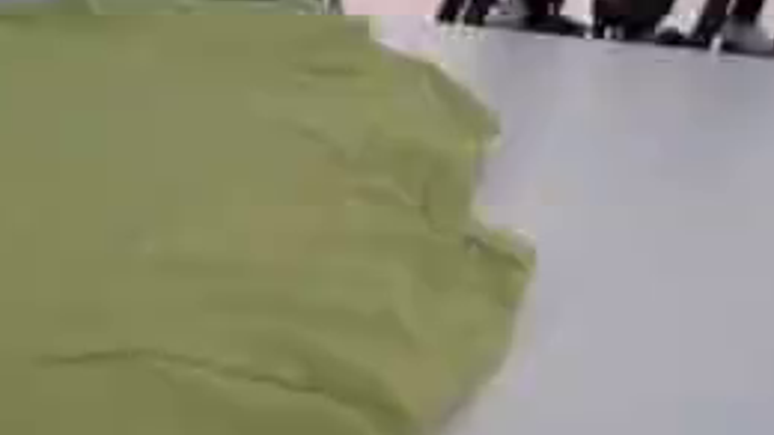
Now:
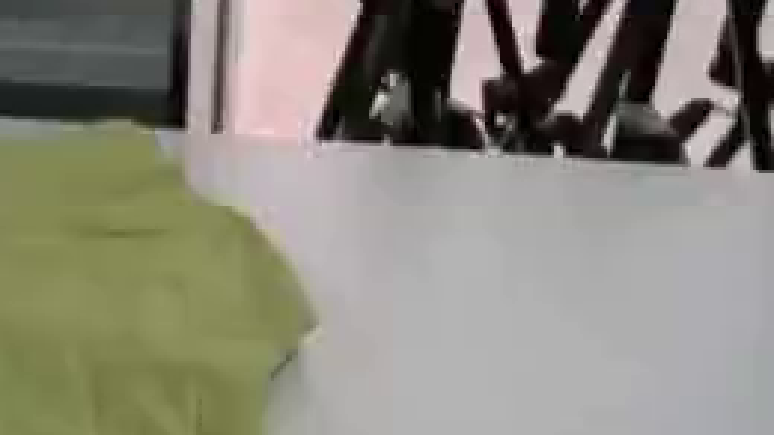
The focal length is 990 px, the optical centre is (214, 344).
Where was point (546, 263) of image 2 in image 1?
[662, 126]
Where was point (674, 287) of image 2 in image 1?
[770, 149]
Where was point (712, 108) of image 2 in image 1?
out of view
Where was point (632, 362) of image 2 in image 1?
[732, 195]
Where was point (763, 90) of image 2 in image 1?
out of view
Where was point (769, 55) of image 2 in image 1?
out of view
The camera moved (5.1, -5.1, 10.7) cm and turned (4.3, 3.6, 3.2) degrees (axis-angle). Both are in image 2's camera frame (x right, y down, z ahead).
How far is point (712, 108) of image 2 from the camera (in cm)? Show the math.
In image 1: out of view, so can't triangulate
Depth by eye ≈ 119.6 cm
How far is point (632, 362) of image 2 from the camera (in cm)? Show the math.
In image 1: (732, 195)
Lens distortion: small
Corrected for the turn = (732, 195) rotated by (-4.3, -3.6, -3.2) degrees = (644, 248)
Parallax in y = 248 - 362 = -114 px
Pixels from centre = 248 - 344 = -96 px
Depth = (focal length · move down - pixels from centre · move ahead) / parallax = (990 · (-5.1) - (-96) · 10.7) / (-114) = (-5049 - (-1027.2)) / (-114) = -4021.8 / (-114) = 35.3 cm
